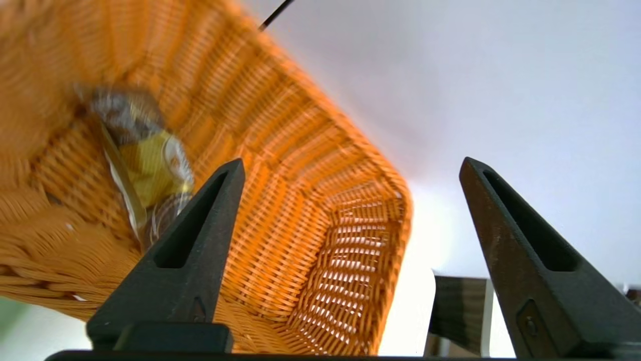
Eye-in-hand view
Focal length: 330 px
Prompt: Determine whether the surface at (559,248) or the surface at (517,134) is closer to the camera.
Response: surface at (559,248)

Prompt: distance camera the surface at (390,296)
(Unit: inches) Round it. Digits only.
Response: 10

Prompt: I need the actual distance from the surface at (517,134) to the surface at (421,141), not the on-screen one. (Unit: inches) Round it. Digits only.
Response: 3

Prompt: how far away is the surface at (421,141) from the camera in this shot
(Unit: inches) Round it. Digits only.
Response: 11

